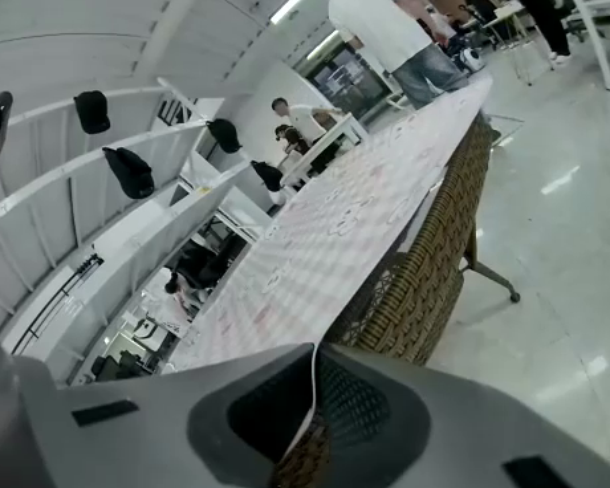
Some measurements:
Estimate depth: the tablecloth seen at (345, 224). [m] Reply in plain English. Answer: That's 0.30 metres.
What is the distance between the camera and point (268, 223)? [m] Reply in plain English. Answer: Depth: 1.80 metres.
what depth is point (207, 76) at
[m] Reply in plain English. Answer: 2.45 metres or so.
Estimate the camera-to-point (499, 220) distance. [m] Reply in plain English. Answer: 0.66 metres, roughly.
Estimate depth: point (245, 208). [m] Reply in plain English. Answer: I'd say 1.73 metres.
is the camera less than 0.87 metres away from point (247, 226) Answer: No
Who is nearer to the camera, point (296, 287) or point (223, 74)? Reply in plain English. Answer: Point (296, 287) is closest.
